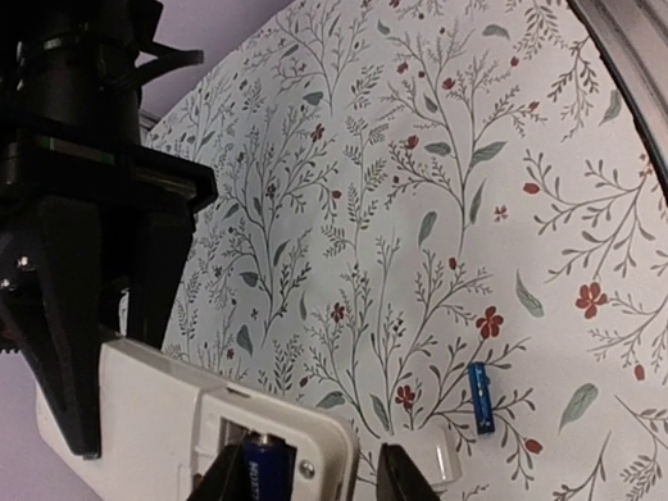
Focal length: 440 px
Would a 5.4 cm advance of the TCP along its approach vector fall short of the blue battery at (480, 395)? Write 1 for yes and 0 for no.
1
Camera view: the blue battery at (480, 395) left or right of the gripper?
right
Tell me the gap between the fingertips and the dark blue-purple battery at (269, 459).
1.7 cm
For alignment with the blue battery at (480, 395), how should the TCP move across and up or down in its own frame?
9.5 cm right, 8.9 cm down
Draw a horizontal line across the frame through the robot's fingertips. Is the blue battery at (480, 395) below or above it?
above
